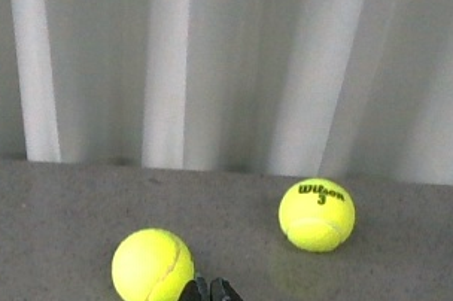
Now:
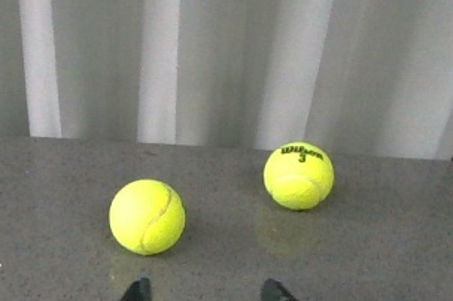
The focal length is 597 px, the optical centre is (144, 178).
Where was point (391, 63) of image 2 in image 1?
[418, 84]
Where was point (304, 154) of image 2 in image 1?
[324, 194]
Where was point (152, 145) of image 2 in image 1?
[158, 171]
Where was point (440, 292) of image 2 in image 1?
out of view
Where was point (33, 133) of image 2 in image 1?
[30, 157]
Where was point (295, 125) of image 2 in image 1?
[313, 149]
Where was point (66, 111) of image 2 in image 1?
[65, 131]
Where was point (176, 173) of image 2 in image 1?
[184, 206]
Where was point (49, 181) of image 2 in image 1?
[48, 215]
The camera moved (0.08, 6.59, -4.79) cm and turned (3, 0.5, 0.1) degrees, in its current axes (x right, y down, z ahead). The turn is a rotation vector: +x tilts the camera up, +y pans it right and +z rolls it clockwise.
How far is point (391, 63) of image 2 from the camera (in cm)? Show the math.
Same point in image 1: (418, 84)
Lens distortion: small
Corrected for the turn = (418, 84) rotated by (-3, -0.5, -0.1) degrees = (410, 116)
Parallax in y = 116 - 63 = 53 px
Pixels from centre = 116 - 178 = -62 px
Depth = (focal length * move down - pixels from centre * move ahead) / parallax = (597 * 6.59 - (-62) * (-4.79)) / 53 = (3934.23 - 296.98) / 53 = 3637.25 / 53 = 68.6 cm
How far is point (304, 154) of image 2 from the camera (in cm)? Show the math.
Same point in image 1: (324, 194)
Lens distortion: small
Corrected for the turn = (324, 194) rotated by (-3, -0.5, -0.1) degrees = (319, 225)
Parallax in y = 225 - 154 = 71 px
Pixels from centre = 225 - 178 = 47 px
Depth = (focal length * move down - pixels from centre * move ahead) / parallax = (597 * 6.59 - 47 * (-4.79)) / 71 = (3934.23 - (-225.13)) / 71 = 4159.36 / 71 = 58.6 cm
